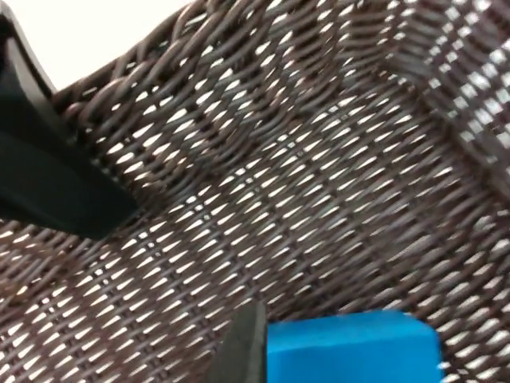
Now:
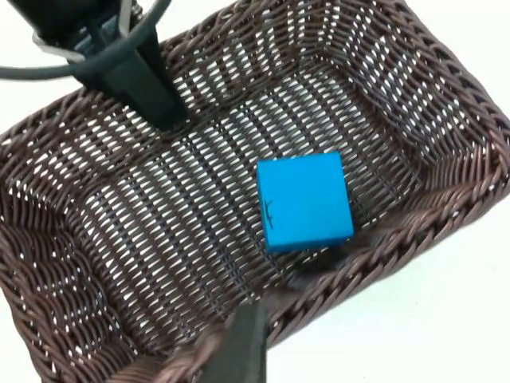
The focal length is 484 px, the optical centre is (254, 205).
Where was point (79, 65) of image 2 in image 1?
out of view
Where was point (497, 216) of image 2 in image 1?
out of view
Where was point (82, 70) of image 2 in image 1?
moved
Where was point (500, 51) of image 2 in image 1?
out of view
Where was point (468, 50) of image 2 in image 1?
out of view
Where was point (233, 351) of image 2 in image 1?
on the gripper
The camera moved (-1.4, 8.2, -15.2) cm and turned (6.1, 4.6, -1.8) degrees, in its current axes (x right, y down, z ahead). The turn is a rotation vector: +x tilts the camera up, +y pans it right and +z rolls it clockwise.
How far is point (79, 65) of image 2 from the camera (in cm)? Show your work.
In image 1: out of view, so can't triangulate
Depth ≈ 25.7 cm
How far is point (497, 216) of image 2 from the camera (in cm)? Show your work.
In image 1: out of view, so can't triangulate
Depth ≈ 44.4 cm
